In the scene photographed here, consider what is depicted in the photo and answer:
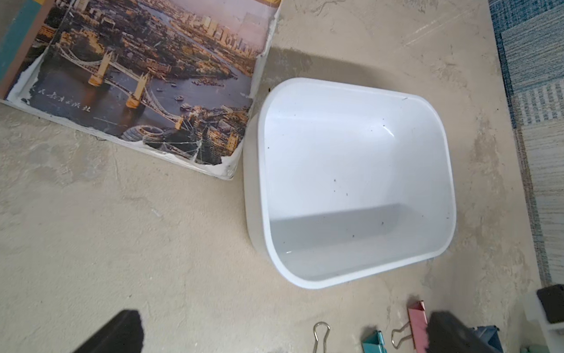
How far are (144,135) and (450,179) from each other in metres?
0.326

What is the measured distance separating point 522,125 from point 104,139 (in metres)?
0.760

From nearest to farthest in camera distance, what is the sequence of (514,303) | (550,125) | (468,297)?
(468,297), (514,303), (550,125)

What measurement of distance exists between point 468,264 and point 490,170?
0.169 m

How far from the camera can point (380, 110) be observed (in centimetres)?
34.4

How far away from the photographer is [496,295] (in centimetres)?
48.3

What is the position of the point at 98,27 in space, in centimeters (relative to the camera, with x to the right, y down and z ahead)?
(-13.8, -10.6, 22.2)

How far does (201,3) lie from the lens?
0.264m

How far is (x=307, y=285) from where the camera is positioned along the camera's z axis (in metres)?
0.233

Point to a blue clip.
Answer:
[490, 339]

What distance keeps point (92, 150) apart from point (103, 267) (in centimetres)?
8.2

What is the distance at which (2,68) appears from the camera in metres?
0.193

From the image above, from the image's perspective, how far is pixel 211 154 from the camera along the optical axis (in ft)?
0.829

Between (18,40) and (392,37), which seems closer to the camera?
(18,40)

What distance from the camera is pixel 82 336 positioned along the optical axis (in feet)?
0.713

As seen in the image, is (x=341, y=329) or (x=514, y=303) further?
(x=514, y=303)

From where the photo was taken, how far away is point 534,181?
0.613 m

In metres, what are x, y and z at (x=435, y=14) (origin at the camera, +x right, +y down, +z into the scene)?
(0.258, -0.254, 0.482)
